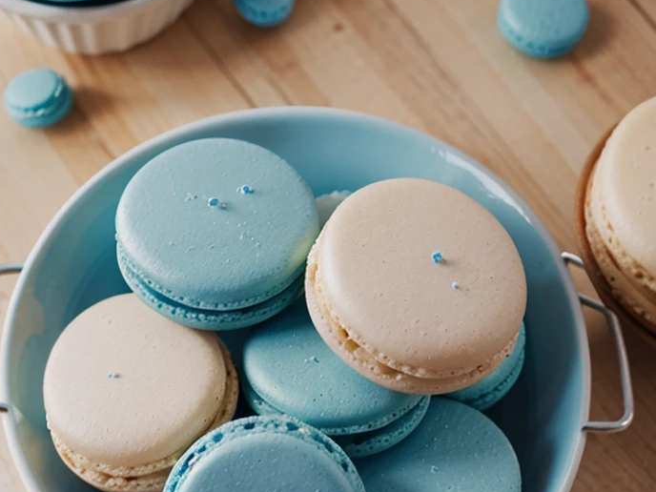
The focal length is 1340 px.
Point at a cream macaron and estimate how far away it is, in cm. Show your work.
Position in the image: (416, 287)
Endpoints: (328, 220), (509, 354)
Span in the image = sqrt((509 - 328)^2 + (354 - 220)^2) = 225 px
Actual span ≈ 4.8 cm
Depth = focal length * actual span / span in the image = 1340 * 4.8 / 225 = 28.6 cm
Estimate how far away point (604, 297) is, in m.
0.32
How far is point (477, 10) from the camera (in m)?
0.38
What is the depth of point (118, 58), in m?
0.37
